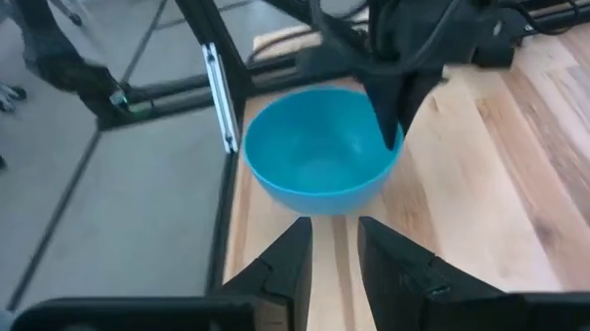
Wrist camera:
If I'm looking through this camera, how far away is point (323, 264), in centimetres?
I'd say 33.5 centimetres.
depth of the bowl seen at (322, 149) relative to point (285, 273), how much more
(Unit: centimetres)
It's 32.8 centimetres deeper.
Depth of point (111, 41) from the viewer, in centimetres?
Its depth is about 290.7 centimetres.
